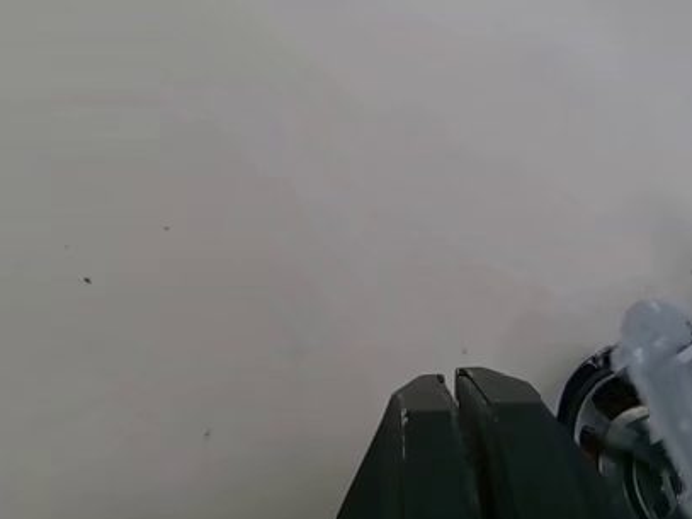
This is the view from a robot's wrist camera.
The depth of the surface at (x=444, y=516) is 6.2 centimeters.
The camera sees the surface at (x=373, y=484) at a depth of 7.1 centimeters.
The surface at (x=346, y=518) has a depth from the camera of 7.0 centimeters.
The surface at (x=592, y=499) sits 6.4 centimeters from the camera.
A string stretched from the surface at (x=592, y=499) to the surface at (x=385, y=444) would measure 2.4 centimeters.
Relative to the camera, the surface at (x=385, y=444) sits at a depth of 7.7 centimeters.
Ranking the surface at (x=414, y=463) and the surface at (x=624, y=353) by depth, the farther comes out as the surface at (x=624, y=353).
